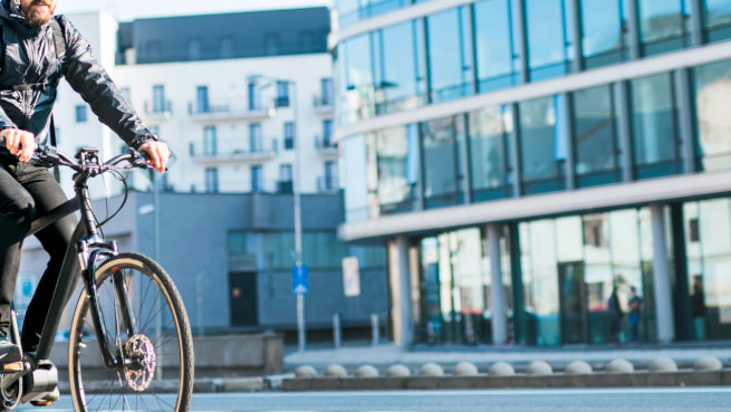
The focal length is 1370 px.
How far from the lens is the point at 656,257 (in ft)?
120

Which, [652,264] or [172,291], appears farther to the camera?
[652,264]

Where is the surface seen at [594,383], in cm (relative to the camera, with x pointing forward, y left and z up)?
(1809, -299, -232)

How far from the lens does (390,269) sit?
4740 centimetres

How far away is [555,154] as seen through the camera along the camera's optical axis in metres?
38.6

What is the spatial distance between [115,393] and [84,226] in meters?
0.68

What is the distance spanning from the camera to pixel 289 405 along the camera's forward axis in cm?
1555

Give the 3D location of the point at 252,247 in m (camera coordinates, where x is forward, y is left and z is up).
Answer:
(65.54, 5.39, -1.97)

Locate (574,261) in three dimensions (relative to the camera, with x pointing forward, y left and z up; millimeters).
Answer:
(38950, -5896, -1574)

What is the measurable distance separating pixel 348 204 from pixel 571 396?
31.2 metres

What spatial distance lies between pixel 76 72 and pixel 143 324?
1.21 m

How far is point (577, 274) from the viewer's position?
38.9 meters

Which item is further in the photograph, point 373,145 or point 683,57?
point 373,145

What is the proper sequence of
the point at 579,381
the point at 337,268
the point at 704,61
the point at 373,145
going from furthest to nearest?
the point at 337,268 → the point at 373,145 → the point at 704,61 → the point at 579,381

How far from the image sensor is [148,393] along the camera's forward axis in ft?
17.1

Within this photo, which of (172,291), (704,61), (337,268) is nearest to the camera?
(172,291)

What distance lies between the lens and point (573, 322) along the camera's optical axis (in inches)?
1539

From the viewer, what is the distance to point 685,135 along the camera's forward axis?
35004 millimetres

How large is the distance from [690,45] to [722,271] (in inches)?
229

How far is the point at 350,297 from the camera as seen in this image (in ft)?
224

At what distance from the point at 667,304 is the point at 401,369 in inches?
679

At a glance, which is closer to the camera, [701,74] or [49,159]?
[49,159]

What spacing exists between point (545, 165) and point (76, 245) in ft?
112
